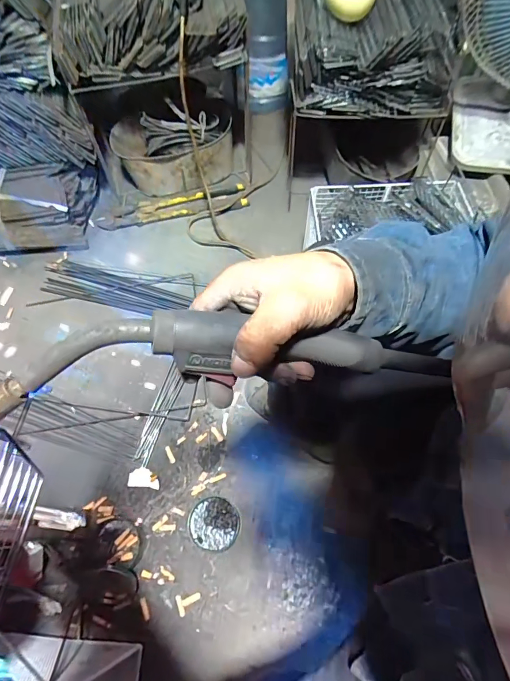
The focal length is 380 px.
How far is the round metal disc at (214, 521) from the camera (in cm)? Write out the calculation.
Edge pixels: (215, 496), (215, 552)
Actual size ≈ 10.6 cm
Size in the image = 552 - 496 = 56 px
Depth = focal length * actual size / size in the image = 380 * 10.6 / 56 = 71.9 cm
